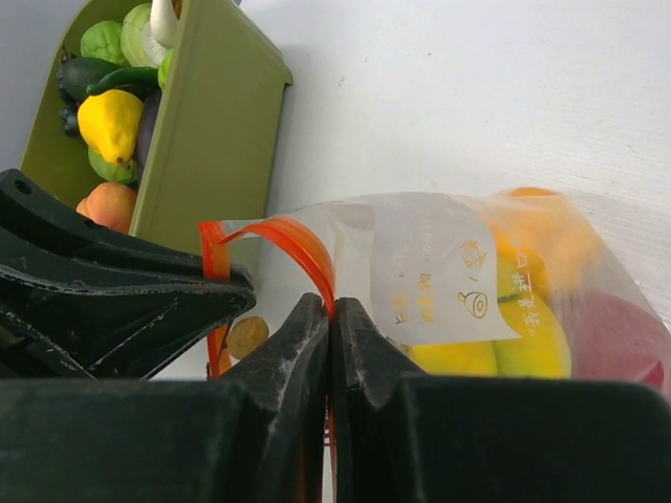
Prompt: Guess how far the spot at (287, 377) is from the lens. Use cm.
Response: 8.1

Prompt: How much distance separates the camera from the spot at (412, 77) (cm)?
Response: 44.3

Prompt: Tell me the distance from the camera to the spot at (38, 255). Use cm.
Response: 17.9

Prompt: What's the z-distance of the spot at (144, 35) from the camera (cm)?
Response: 47.4

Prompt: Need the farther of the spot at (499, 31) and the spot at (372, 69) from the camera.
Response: spot at (372, 69)

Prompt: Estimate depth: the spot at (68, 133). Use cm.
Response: 50.2

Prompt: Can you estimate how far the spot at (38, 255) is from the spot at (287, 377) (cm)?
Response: 14.9

